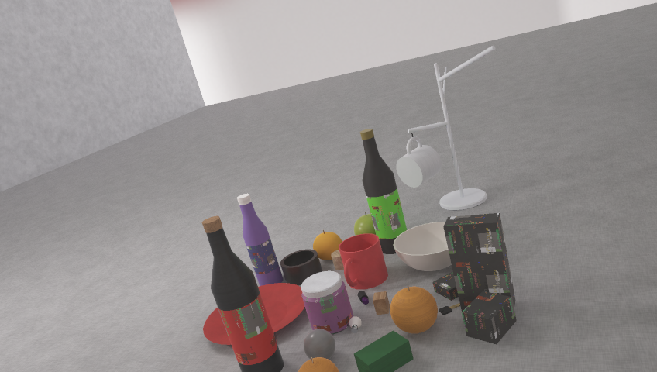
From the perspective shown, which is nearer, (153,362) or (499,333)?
(499,333)

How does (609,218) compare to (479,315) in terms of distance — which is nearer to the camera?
(479,315)

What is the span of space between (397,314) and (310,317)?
0.18m

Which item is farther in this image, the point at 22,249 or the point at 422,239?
the point at 22,249

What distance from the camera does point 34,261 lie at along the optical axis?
6.613 ft

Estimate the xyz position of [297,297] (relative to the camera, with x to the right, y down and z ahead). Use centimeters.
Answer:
(-6.7, 24.4, 115.8)

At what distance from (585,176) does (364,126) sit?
148.8 cm

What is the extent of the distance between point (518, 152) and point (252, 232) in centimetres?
97.1

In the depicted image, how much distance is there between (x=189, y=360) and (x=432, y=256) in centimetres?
53.3

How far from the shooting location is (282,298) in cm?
118.6

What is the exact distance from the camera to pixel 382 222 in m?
1.25

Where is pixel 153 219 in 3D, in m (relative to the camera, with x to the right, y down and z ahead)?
(-0.706, 0.136, 2.134)

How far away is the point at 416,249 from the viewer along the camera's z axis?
1.22m

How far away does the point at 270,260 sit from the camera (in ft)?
4.12

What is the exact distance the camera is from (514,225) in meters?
1.24

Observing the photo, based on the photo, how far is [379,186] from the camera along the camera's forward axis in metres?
1.22

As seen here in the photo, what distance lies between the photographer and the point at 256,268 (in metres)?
1.26
